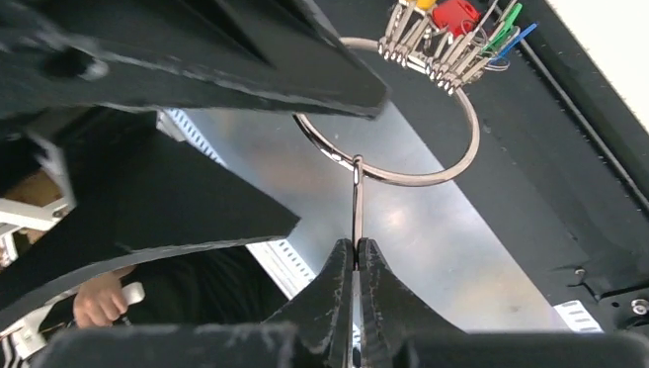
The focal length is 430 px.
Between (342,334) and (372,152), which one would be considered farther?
(372,152)

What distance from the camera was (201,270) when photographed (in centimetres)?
101.0

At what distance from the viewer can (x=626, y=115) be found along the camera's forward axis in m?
0.297

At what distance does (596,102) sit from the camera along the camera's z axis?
30.7cm

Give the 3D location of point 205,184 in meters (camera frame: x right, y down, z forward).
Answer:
(-0.055, 0.000, 0.206)

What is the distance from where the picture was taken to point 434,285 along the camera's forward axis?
0.519 m

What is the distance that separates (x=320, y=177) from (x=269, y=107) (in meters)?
0.443

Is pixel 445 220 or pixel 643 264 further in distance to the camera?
pixel 445 220

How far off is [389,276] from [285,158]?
49.3 centimetres

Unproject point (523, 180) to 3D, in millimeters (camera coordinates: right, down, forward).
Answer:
(182, -3, 376)

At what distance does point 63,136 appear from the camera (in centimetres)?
15.5

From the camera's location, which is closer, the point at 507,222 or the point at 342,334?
the point at 342,334

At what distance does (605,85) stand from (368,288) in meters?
0.299

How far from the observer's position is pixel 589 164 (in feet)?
1.087

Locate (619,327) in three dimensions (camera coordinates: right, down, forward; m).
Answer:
(0.276, 0.134, 0.370)

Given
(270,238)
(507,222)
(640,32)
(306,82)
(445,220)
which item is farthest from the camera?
(445,220)

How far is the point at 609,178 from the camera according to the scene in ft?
1.068

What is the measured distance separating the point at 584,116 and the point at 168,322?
2.929 ft

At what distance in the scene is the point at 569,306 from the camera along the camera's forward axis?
402 millimetres

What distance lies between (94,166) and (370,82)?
0.121 m

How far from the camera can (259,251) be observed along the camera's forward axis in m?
0.771

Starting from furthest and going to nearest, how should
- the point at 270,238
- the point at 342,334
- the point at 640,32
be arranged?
the point at 640,32 → the point at 270,238 → the point at 342,334
